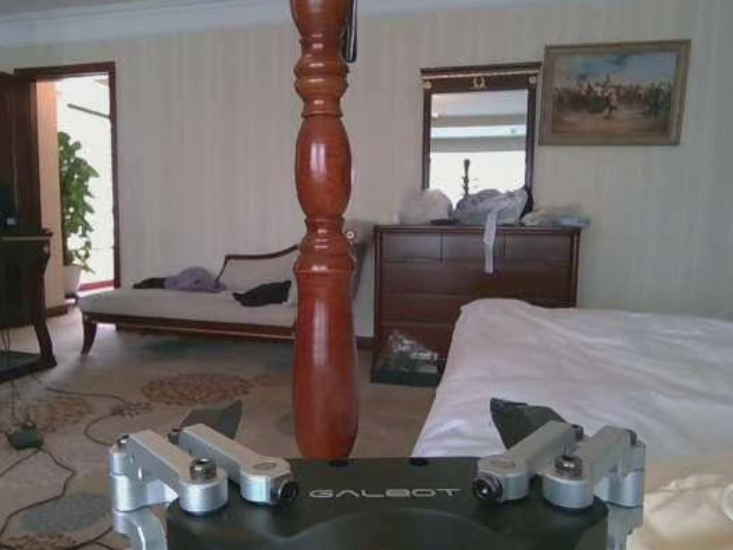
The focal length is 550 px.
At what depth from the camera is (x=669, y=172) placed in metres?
3.44

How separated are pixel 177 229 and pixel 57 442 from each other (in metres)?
2.29

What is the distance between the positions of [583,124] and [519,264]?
1056 millimetres

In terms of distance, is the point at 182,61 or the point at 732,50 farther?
the point at 182,61

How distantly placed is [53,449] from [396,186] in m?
2.58

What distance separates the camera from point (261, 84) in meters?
3.92

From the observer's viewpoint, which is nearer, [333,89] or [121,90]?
[333,89]

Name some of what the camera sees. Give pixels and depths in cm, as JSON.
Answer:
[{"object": "turned red-brown wooden post", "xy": [324, 210], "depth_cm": 73.4}]

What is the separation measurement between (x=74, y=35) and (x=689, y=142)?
175.73 inches

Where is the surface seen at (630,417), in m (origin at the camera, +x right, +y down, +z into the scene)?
(0.353, 0.191, 0.744)

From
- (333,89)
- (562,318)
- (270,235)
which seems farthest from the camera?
(270,235)

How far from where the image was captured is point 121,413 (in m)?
2.45

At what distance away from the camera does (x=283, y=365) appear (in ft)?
11.04

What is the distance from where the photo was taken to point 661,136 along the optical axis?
11.216 feet

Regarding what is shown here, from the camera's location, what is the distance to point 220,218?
4066 millimetres

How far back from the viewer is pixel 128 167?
4193mm

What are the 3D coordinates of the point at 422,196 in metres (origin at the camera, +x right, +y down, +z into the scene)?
(0.348, -0.488, 3.445)

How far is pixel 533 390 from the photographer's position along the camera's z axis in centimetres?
84.2
